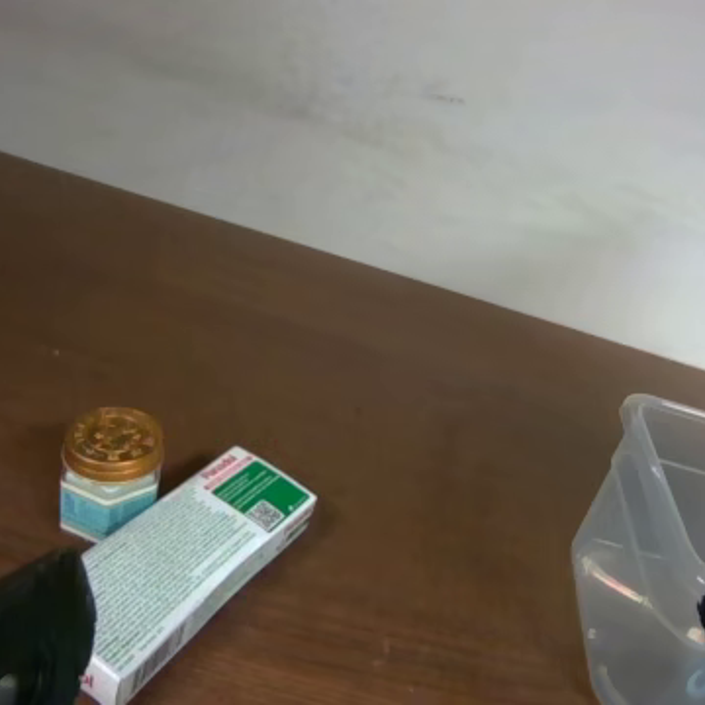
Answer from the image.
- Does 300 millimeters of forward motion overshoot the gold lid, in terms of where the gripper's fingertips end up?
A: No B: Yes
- B
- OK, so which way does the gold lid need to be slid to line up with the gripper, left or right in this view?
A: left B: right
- B
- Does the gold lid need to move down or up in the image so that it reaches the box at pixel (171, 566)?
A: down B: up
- A
